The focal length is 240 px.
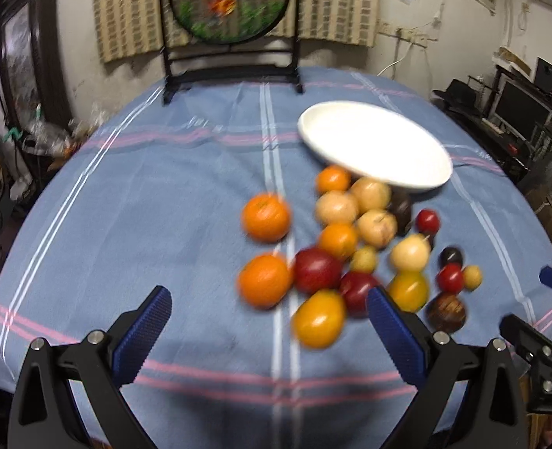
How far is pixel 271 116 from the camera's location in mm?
420

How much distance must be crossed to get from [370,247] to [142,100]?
627 millimetres

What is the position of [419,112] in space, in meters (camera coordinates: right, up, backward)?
(0.374, 0.284, -0.487)

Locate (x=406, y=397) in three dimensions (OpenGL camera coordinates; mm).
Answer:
(99, -129, -124)

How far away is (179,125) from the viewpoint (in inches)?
15.32

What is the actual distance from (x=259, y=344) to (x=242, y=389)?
39 mm

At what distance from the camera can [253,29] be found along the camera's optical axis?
0.452 m

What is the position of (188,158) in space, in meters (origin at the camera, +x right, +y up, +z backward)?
(-0.123, 0.092, -0.312)

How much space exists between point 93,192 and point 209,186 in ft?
0.598

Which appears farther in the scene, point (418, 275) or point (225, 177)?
point (225, 177)

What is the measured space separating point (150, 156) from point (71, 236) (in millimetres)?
169

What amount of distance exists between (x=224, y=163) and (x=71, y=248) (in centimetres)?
22.9

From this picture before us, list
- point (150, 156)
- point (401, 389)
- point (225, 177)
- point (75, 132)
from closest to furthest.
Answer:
1. point (401, 389)
2. point (225, 177)
3. point (150, 156)
4. point (75, 132)

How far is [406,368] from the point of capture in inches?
2.57

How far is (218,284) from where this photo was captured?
199mm

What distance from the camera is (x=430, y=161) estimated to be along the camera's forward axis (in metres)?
0.334

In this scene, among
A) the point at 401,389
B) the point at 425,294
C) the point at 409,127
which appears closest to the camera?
the point at 401,389

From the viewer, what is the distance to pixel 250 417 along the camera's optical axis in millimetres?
119

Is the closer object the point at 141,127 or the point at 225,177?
the point at 225,177

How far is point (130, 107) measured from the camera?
1.520ft

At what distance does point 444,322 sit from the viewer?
6.09 inches

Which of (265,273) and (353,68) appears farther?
(353,68)

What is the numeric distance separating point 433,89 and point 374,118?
123.3 cm
